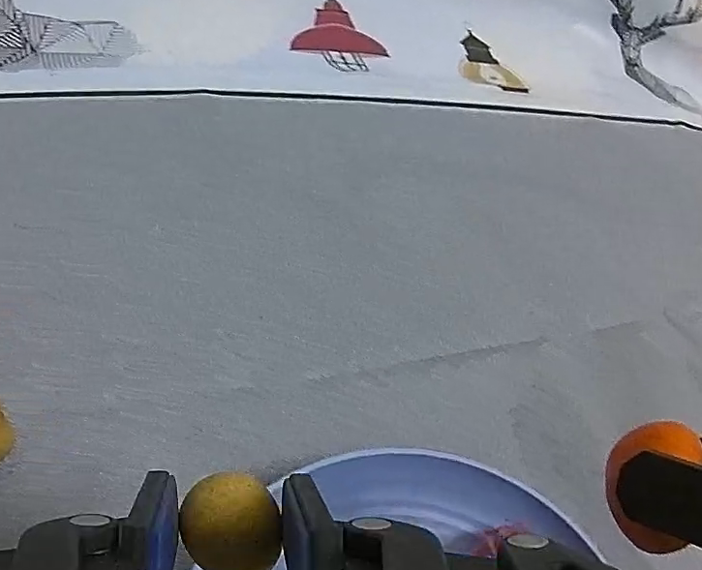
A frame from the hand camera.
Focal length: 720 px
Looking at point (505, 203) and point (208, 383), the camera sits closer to point (208, 383).
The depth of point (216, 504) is 12.5 centimeters.
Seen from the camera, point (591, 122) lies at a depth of 60.1 centimeters.
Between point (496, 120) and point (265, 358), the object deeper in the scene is point (496, 120).
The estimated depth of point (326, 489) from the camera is 27.1 centimeters.
